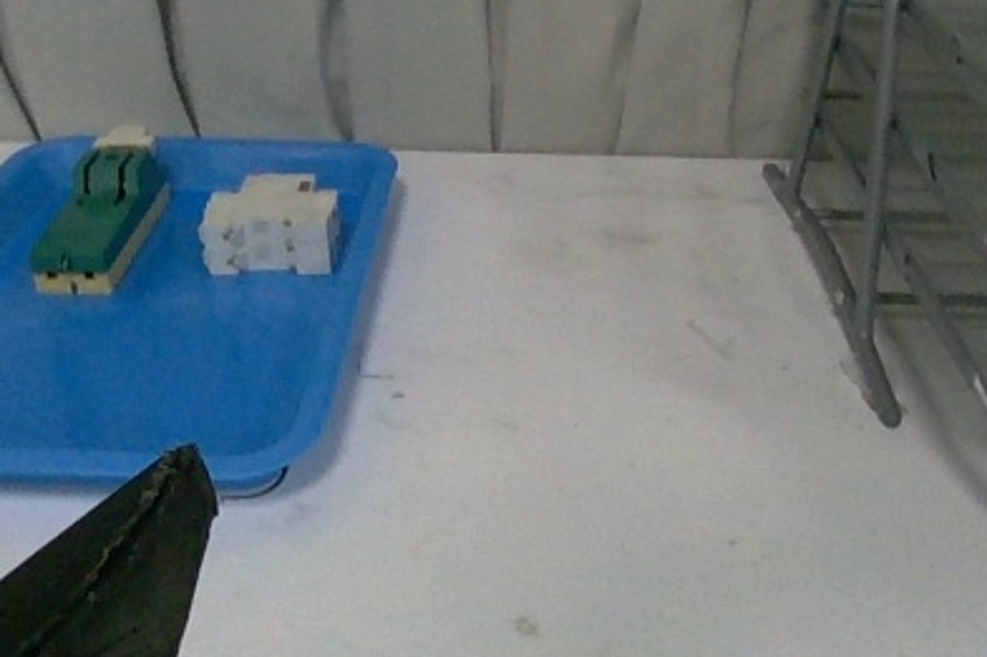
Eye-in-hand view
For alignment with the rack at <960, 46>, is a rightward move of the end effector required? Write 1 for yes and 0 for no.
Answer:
1
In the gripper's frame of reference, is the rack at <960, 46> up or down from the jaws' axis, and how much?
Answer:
down 0.068 m
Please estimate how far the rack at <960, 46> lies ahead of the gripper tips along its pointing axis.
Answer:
0.330 m
